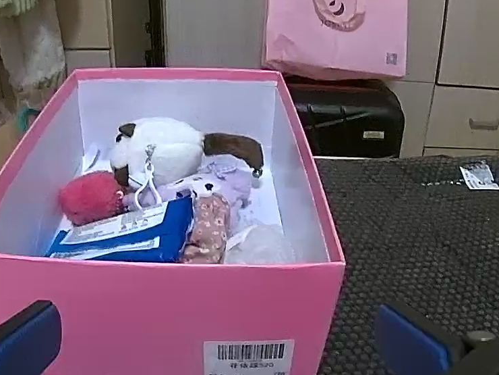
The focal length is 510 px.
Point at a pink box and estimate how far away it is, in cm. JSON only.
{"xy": [140, 327], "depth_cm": 25.4}
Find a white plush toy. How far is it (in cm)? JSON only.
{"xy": [174, 147], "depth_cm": 43.4}
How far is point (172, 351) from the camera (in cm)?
26.5
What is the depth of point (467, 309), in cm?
35.2
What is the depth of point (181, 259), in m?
0.330
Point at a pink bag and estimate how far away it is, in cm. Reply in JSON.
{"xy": [335, 16], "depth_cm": 102.6}
